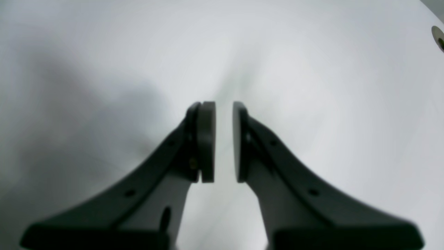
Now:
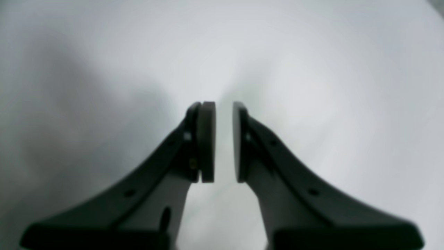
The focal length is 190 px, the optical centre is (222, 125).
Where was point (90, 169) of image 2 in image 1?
[55, 170]
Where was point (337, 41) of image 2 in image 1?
[303, 18]
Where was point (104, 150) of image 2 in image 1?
[68, 149]
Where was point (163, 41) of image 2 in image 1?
[121, 30]
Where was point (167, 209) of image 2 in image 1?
on the gripper
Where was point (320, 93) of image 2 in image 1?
[287, 73]
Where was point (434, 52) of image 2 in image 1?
[399, 23]
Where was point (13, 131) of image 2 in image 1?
out of view
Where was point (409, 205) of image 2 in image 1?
[376, 173]
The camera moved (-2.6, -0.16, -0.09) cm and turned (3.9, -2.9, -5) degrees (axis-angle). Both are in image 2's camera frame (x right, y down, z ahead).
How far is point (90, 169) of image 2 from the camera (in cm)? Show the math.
Match in image 1: (55, 170)
Lens distortion: small
With the camera's turn undone = (55, 170) rotated by (-3.9, 2.9, 5) degrees = (65, 168)
Disparity in x = 65 − 90 = -25 px
Pixels from centre = 65 − 222 = -157 px
Depth = (focal length × move right − pixels from centre × move ahead) / disparity = (190 × (-2.6) − (-157) × (-0.09)) / (-25) = (-494 − 14.13) / (-25) = -508.13 / (-25) = 20.3 cm
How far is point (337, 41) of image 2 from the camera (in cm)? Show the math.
Match in image 1: (303, 18)
Lens distortion: small
With the camera's turn undone = (303, 18) rotated by (-3.9, 2.9, 5) degrees = (320, 40)
Disparity in x = 320 − 337 = -17 px
Pixels from centre = 320 − 222 = 98 px
Depth = (focal length × move right − pixels from centre × move ahead) / disparity = (190 × (-2.6) − 98 × (-0.09)) / (-17) = (-494 − (-8.82)) / (-17) = -485.18 / (-17) = 28.5 cm
